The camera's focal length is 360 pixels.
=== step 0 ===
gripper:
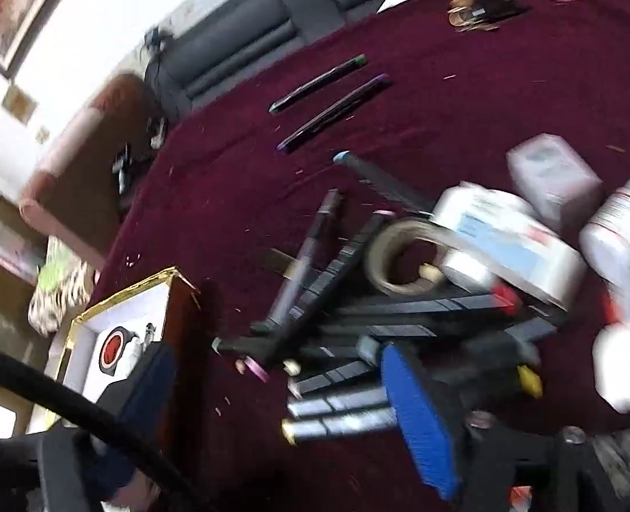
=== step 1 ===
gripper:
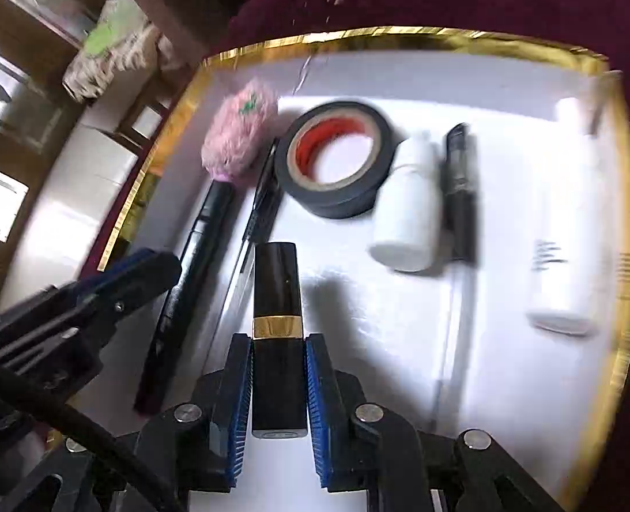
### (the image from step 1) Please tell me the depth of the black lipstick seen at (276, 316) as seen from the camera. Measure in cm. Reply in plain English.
It's about 12.7 cm away.

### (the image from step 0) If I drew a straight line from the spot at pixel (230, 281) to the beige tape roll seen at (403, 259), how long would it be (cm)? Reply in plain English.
roughly 16.4 cm

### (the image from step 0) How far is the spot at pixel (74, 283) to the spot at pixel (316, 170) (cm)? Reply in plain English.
Roughly 183.7 cm in a straight line.

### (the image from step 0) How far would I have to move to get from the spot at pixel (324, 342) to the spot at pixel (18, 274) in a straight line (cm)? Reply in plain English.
The distance is about 336.8 cm.

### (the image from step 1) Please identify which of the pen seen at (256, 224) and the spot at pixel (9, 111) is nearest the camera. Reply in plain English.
That would be the pen seen at (256, 224).

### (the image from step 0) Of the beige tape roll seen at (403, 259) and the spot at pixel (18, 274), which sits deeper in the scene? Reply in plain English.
I'd go with the spot at pixel (18, 274).

